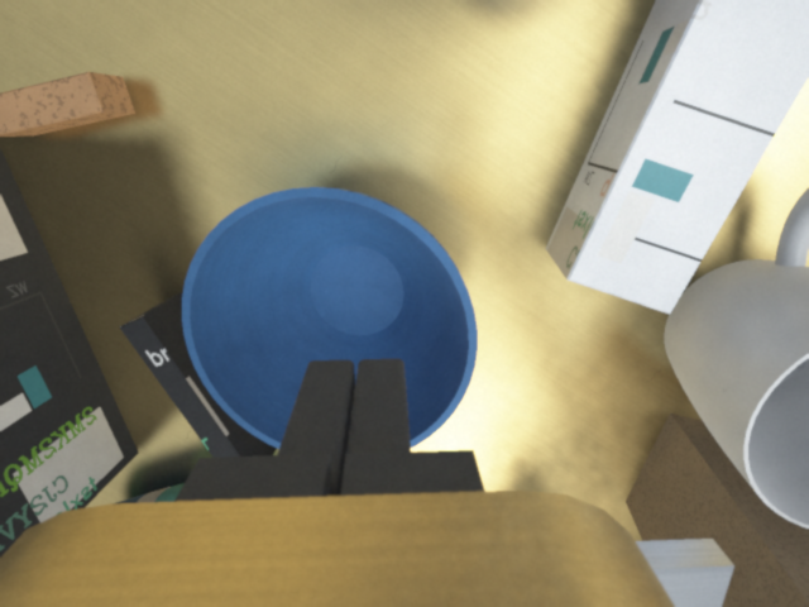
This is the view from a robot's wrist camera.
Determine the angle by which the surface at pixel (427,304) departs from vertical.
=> 37 degrees
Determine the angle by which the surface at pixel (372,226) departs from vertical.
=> 36 degrees
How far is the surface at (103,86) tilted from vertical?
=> 0 degrees
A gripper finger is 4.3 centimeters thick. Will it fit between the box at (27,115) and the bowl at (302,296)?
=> Yes
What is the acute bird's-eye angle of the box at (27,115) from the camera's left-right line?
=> 10 degrees
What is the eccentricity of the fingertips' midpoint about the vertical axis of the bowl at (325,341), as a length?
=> 2.3 centimeters
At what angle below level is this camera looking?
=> 68 degrees
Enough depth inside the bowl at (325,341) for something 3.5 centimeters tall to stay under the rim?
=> Yes
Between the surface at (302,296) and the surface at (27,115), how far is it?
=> 14.1 centimeters
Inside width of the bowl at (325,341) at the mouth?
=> 11.0 centimeters
